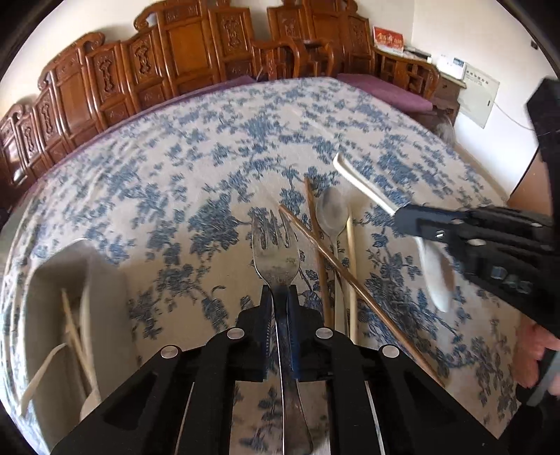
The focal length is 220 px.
(1) Which has the lower depth value, the point at <148, 350> or the point at <220, 346>?
Solution: The point at <220, 346>.
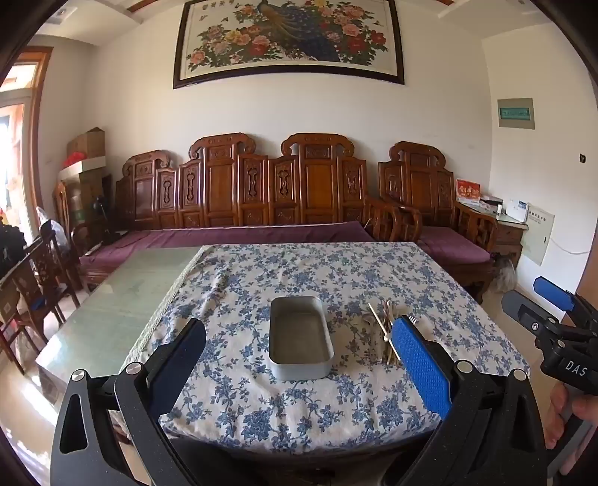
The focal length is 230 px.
(2) Which has the lower depth value, the point at <355, 328> or the point at <396, 247>?
Solution: The point at <355, 328>.
